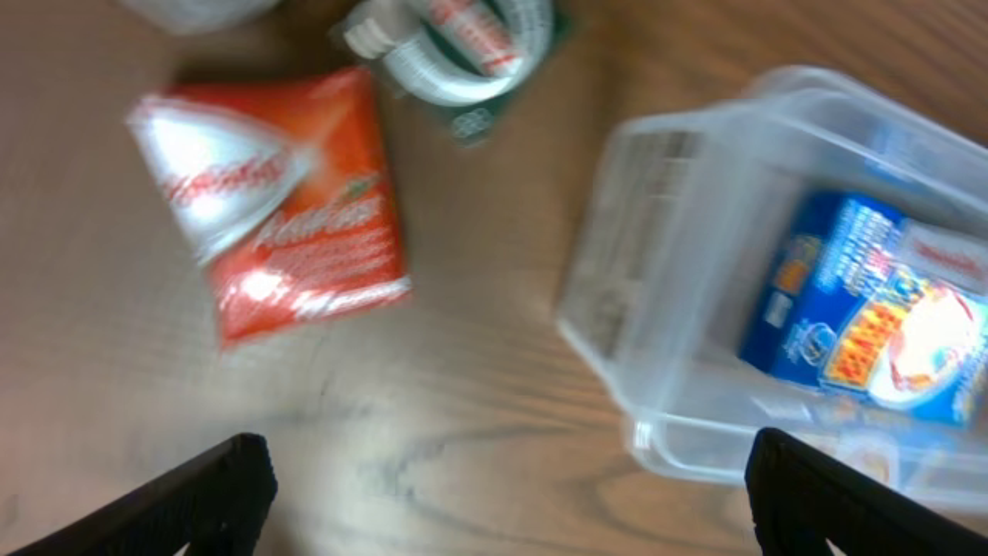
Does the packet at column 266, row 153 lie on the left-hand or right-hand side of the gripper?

left

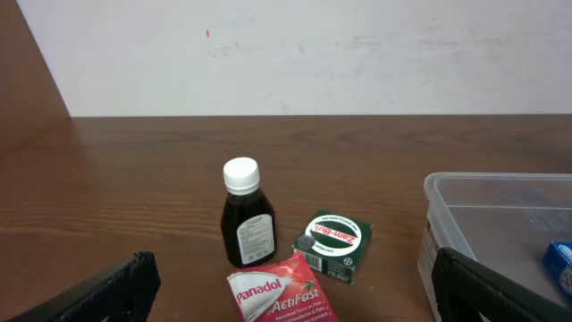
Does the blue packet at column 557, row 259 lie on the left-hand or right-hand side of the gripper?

right

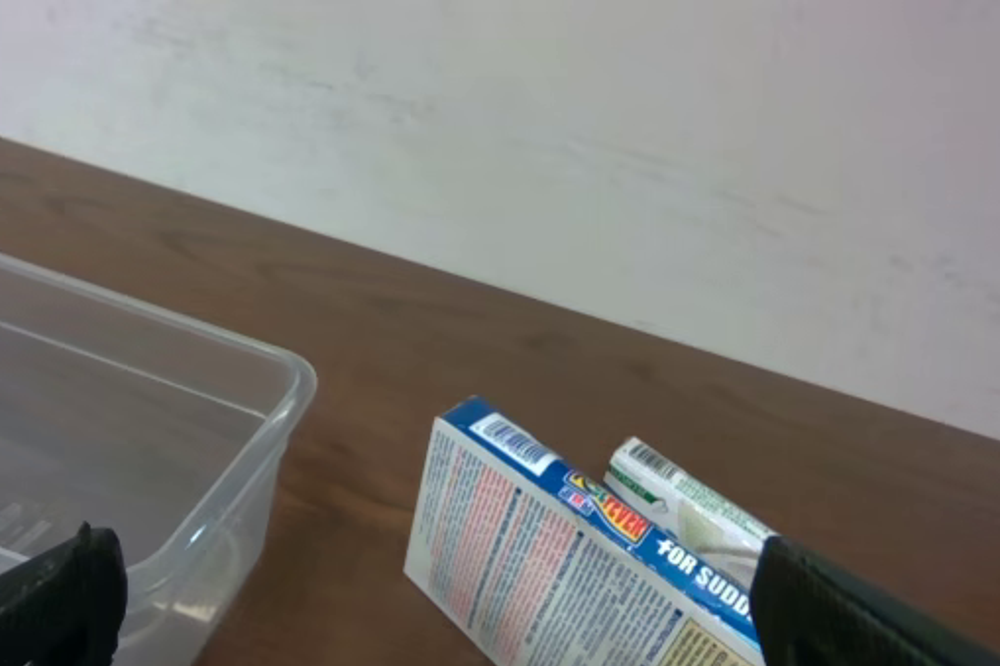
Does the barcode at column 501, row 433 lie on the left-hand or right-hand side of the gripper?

right

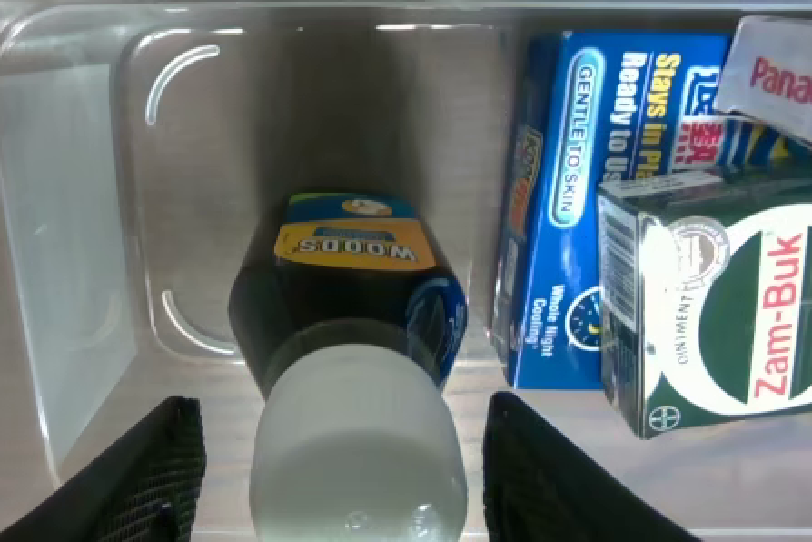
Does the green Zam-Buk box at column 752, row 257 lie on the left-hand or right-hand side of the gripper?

right

